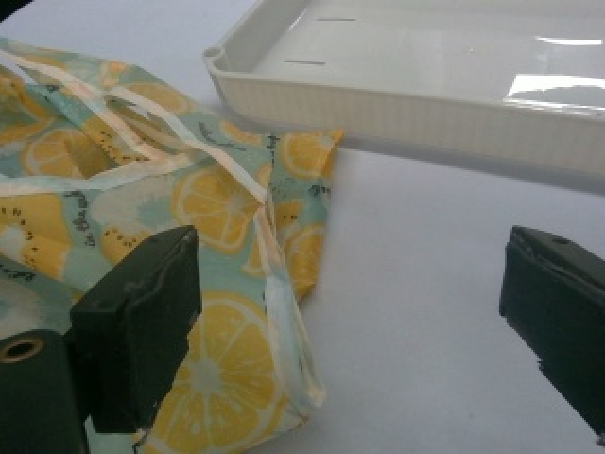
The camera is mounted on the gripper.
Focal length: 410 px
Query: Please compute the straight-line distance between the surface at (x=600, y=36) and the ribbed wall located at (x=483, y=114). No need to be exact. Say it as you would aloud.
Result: Fifteen centimetres.
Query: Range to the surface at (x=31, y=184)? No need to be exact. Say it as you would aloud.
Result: Sixteen centimetres.
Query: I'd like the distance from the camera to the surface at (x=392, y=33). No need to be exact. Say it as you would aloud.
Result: Thirty-two centimetres.
